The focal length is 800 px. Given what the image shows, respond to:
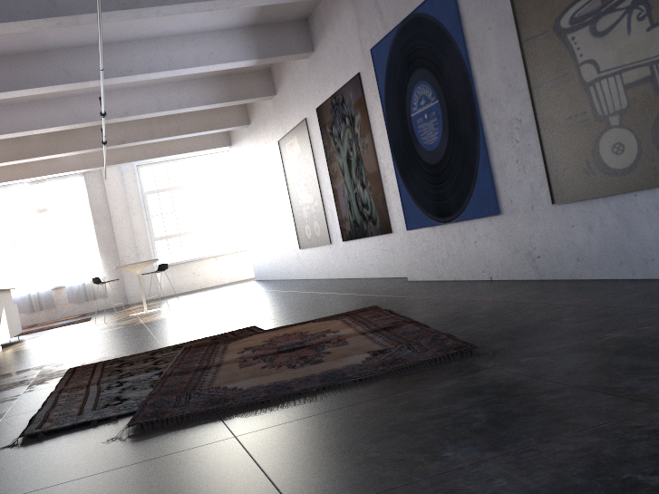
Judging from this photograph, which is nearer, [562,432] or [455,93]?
[562,432]

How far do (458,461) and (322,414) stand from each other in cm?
103

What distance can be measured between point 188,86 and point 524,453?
13071 millimetres

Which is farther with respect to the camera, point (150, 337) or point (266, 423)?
point (150, 337)

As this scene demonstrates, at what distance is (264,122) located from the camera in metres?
16.2

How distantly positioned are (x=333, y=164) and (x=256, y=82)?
339cm

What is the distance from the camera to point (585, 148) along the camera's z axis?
5538 millimetres

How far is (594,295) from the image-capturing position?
4.92m

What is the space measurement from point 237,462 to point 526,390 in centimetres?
104

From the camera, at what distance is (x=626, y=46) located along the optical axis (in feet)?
16.1

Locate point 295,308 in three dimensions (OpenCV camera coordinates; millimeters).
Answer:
(-371, 668, 8748)

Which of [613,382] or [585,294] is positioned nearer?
[613,382]

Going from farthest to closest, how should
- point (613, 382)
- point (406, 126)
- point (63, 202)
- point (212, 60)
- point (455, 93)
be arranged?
1. point (63, 202)
2. point (212, 60)
3. point (406, 126)
4. point (455, 93)
5. point (613, 382)

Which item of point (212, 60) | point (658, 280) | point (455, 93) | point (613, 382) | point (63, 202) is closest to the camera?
point (613, 382)

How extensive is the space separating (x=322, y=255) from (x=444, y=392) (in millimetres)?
10807

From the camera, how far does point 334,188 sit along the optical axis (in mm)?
12349

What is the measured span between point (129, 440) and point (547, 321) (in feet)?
7.35

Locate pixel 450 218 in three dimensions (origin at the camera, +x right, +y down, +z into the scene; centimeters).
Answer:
(121, -28, 793)

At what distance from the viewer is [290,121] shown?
14.2 metres

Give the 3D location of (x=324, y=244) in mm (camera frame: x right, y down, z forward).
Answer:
(-74, -48, 13547)

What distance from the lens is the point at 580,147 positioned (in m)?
5.59

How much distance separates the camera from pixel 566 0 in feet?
17.7

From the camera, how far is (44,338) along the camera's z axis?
13.2m
